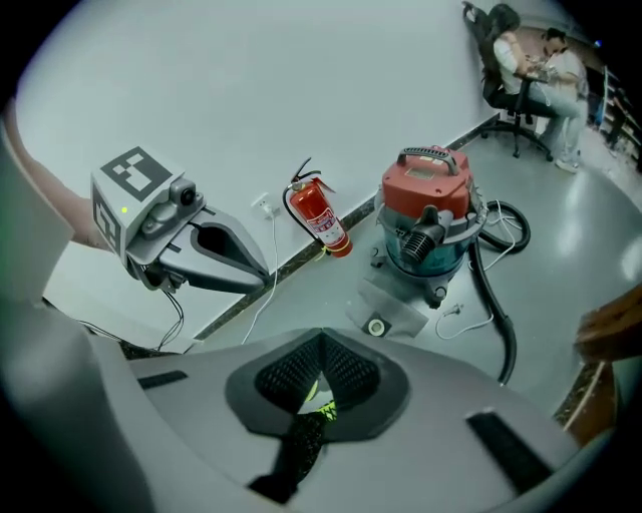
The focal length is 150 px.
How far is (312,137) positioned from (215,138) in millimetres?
351

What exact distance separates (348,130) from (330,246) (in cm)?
53.1

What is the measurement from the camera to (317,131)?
0.488 meters

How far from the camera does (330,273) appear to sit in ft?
2.569

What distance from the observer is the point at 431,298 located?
18.28 inches

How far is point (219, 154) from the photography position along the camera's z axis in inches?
16.00

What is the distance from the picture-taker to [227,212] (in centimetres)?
54.5

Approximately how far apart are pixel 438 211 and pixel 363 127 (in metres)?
0.546

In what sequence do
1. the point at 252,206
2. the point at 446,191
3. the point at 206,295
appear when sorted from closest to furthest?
the point at 446,191, the point at 252,206, the point at 206,295

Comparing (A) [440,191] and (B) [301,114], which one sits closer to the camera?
(A) [440,191]

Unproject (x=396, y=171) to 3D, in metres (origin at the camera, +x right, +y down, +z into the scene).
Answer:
(0.181, -0.198, 0.316)

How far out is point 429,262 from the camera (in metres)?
0.423

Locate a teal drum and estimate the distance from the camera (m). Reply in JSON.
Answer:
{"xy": [430, 229], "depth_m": 0.254}

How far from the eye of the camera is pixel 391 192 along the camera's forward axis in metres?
0.311

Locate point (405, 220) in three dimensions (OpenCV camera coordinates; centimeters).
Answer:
(19.9, -7.8, 32.7)

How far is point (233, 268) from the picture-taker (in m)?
0.121

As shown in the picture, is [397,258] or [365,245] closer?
[397,258]

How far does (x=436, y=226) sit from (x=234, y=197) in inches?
25.63
